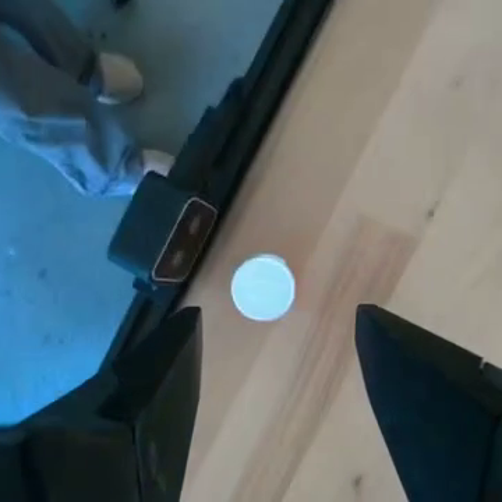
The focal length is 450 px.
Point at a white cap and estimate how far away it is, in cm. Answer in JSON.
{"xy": [264, 285], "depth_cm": 18.9}
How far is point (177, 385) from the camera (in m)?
0.078
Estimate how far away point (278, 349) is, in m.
0.247
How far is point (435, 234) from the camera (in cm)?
23.3
